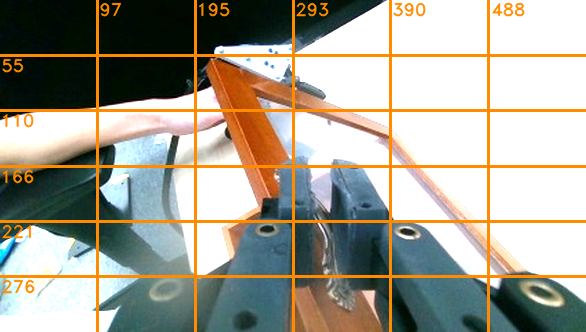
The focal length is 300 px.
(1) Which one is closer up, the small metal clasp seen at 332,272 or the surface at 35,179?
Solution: Out of the small metal clasp seen at 332,272 and the surface at 35,179, closest to the camera is the small metal clasp seen at 332,272.
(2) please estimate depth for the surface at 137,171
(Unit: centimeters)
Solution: The surface at 137,171 appears at a camera distance of 156.4 cm.
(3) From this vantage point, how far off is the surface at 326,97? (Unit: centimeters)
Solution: In this image, the depth of the surface at 326,97 is roughly 43.6 cm.
